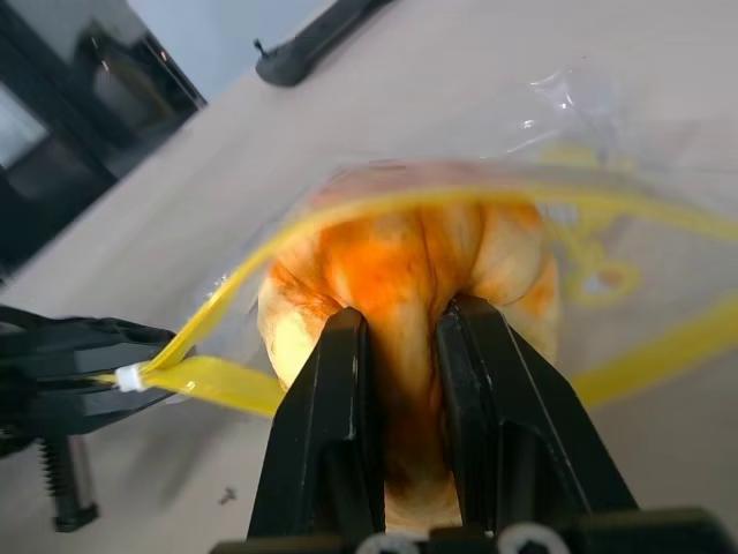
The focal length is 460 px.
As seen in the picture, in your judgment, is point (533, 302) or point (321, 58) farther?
point (321, 58)

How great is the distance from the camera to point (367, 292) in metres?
0.08

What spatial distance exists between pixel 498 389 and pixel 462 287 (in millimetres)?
30

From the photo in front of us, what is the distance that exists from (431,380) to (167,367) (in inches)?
2.93

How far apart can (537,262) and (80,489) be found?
0.545 ft

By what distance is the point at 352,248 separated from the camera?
8.8 centimetres

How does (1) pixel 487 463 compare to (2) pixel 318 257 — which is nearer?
(1) pixel 487 463

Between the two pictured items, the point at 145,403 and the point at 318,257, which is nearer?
the point at 318,257

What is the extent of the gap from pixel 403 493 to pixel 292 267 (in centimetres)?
5.0

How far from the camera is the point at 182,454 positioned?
0.656 feet

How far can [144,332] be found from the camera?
13.2cm

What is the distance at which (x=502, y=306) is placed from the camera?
9.4cm

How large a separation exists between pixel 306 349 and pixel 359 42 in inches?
17.84

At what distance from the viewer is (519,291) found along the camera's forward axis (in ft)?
0.31

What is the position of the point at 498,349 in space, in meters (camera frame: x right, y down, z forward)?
(0.021, 0.011, 0.070)

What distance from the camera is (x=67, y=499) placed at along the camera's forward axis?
0.15m

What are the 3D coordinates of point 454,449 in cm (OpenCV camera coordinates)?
(1.3, 2.6, 6.7)

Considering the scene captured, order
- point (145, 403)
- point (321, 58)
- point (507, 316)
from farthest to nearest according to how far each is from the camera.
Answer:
point (321, 58) → point (145, 403) → point (507, 316)

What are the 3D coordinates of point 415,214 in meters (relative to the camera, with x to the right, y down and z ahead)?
(0.010, -0.012, 0.089)

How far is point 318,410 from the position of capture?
0.07m

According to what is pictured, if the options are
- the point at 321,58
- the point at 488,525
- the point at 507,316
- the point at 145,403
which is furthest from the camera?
the point at 321,58

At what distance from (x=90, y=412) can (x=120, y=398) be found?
0.039ft

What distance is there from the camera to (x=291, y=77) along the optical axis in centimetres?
47.6
